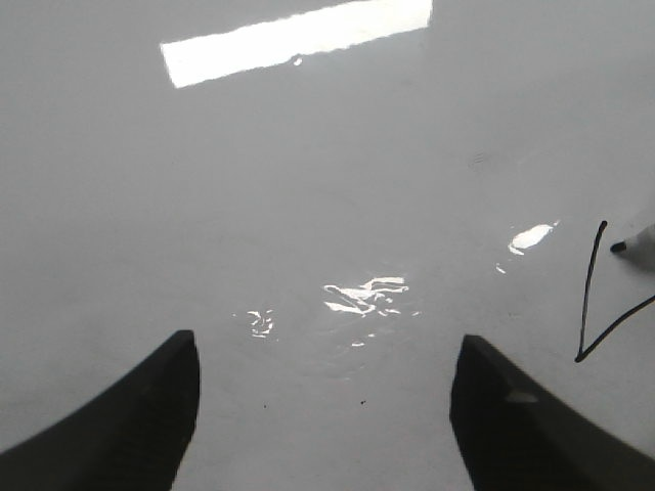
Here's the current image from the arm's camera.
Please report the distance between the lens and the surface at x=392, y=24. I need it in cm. Close to 26.9 centimeters.
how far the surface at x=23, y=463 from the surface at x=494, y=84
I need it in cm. I'd say 27.3 centimeters.
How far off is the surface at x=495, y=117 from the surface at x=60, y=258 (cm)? My estimate is 22.6 centimeters.
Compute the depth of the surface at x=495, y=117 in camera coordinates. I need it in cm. That's 27.6 centimeters.
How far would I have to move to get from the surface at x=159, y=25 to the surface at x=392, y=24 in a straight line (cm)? I get 11.8 centimeters.
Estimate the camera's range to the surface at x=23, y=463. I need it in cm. Roughly 6.3 centimeters.
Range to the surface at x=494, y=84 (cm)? 27.8 centimeters or so.
